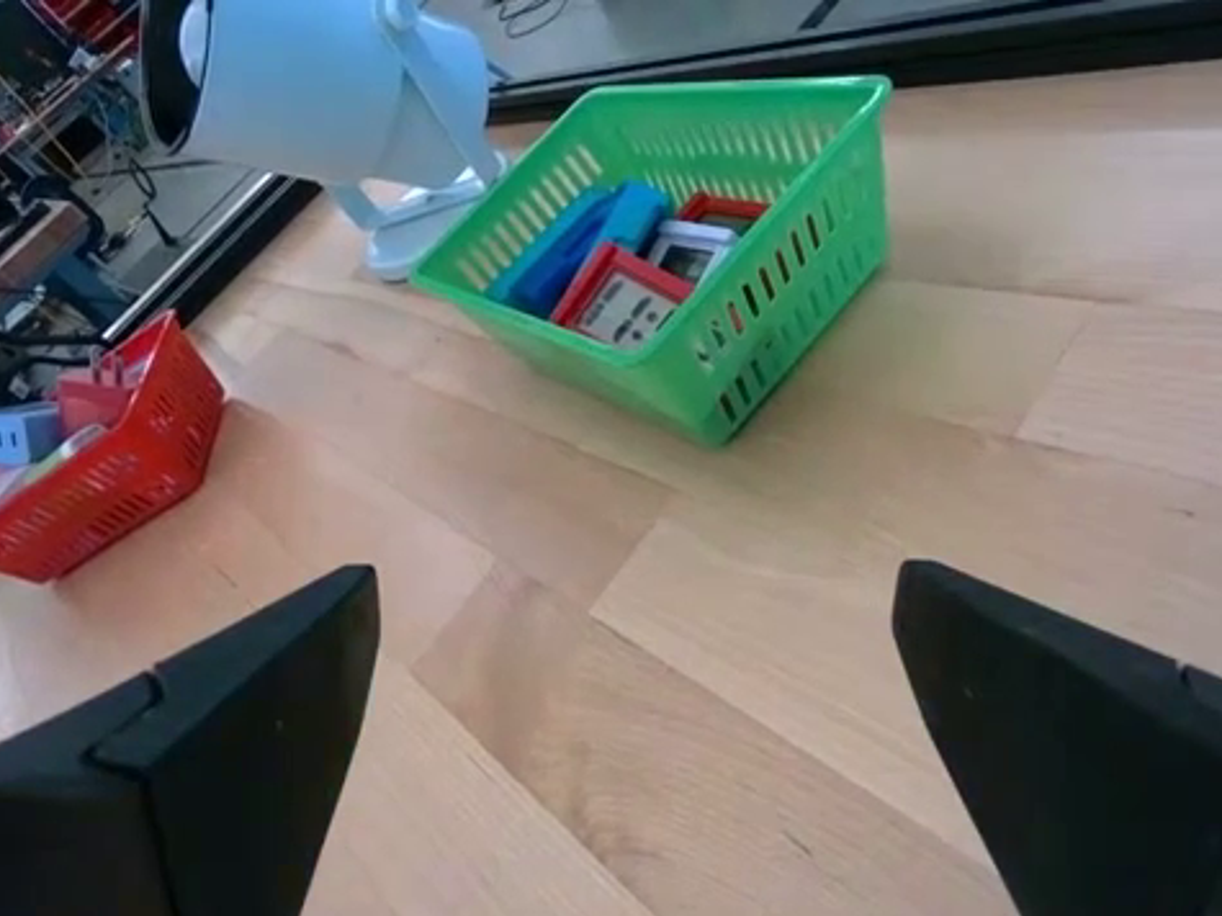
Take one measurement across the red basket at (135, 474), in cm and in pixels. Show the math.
Real span ≈ 15.5 cm
Edge pixels: (2, 572), (206, 368)
Span in the image = √((206 − 2)² + (572 − 368)²) = 288 px
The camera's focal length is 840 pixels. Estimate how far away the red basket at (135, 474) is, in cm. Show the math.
Distance = focal length × real span ÷ span in the image = 840 × 15.5 ÷ 288 = 45.2 cm
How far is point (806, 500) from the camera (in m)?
0.23
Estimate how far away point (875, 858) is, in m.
0.17
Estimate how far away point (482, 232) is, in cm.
33.4
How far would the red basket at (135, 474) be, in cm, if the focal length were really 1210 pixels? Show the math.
Distance = focal length × real span ÷ span in the image = 1210 × 15.5 ÷ 288 = 65.1 cm
